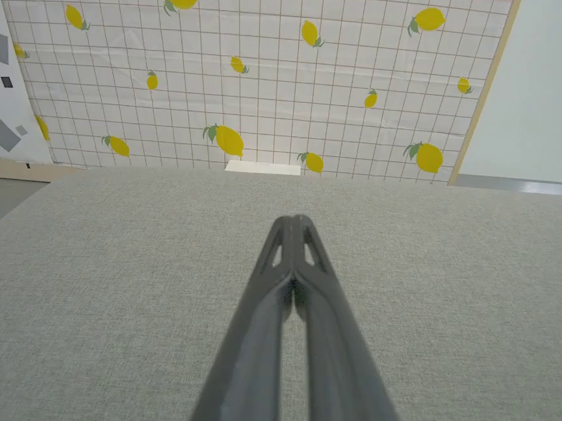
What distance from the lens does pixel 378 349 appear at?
0.215m

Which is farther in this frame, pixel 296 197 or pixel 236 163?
pixel 236 163

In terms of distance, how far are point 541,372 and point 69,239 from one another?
39.5 centimetres

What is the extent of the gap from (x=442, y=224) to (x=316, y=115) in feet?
1.952

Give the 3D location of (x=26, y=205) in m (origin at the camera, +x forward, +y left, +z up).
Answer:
(0.366, 0.301, 0.006)

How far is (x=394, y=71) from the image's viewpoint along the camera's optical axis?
0.793 metres

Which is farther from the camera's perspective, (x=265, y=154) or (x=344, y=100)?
(x=265, y=154)

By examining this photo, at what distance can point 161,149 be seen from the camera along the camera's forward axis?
0.945m

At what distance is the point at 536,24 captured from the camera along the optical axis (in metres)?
0.864

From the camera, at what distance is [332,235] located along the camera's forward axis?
314 millimetres

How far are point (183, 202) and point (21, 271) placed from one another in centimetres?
15.7

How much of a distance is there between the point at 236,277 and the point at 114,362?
0.333 feet

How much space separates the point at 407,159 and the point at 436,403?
826mm

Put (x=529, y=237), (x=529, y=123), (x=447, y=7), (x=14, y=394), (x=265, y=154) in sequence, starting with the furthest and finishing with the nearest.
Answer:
(x=529, y=123) > (x=265, y=154) > (x=447, y=7) > (x=529, y=237) > (x=14, y=394)

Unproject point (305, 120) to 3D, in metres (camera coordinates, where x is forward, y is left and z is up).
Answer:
(0.873, -0.067, 0.252)

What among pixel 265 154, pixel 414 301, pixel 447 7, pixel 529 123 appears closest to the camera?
pixel 414 301

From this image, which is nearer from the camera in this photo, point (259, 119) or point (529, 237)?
point (529, 237)

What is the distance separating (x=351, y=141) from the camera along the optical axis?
0.901m

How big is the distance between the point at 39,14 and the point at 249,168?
2.131ft

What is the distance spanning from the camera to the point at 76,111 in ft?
2.910

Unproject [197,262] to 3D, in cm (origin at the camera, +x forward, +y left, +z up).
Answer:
(27.5, 7.3, -4.4)

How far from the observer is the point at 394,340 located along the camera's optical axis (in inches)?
8.70

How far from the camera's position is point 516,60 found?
0.918m
